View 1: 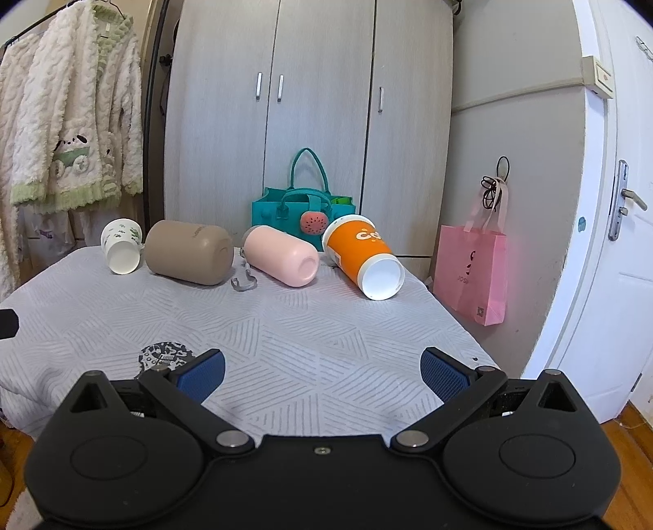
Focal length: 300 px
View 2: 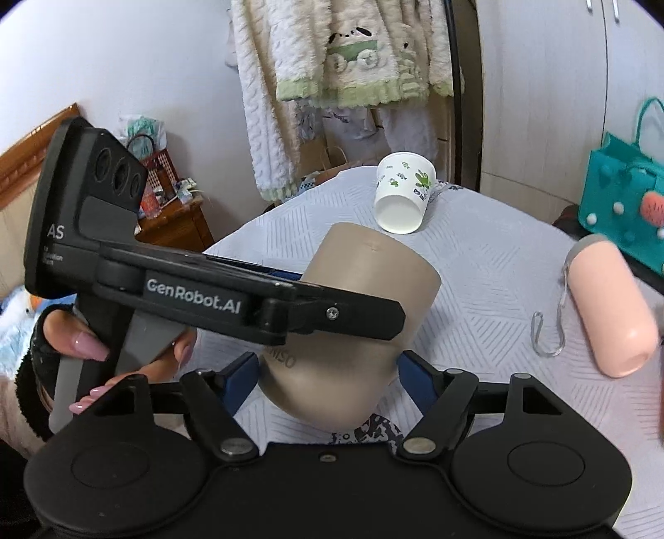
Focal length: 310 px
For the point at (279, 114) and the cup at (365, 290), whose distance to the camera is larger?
The point at (279, 114).
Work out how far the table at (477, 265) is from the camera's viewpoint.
10.7 inches.
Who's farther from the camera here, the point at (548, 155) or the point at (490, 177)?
The point at (490, 177).
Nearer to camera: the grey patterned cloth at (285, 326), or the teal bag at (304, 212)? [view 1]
The grey patterned cloth.
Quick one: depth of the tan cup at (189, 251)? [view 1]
13.3 inches.
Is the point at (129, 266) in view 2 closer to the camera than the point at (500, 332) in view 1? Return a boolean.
True
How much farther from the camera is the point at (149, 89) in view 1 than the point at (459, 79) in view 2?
3.6 inches.
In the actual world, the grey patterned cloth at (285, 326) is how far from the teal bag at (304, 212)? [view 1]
23.0 inches.
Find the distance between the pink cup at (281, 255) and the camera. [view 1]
14.8 inches.
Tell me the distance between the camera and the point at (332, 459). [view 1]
2.1 inches.
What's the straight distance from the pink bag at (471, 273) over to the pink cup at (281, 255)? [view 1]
27.6 inches.
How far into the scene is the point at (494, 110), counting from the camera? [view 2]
25.6 inches.
